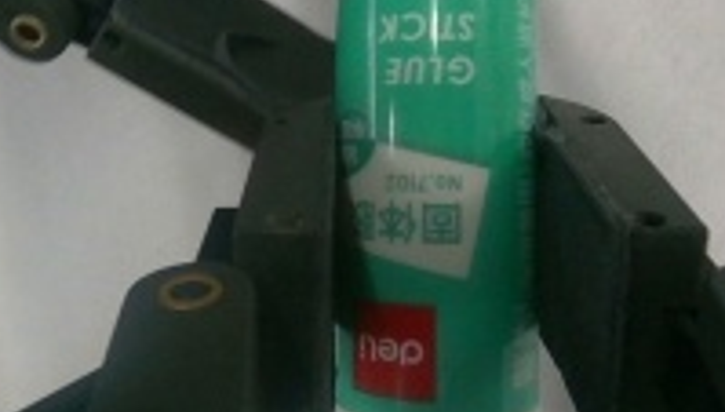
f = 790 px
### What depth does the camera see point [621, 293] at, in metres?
0.066 m

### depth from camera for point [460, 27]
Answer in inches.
3.0 in

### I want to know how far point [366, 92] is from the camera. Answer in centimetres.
8.0 cm

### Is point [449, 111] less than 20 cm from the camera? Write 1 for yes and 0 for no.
1

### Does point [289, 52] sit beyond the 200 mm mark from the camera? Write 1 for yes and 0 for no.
0

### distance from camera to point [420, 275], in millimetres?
79 mm

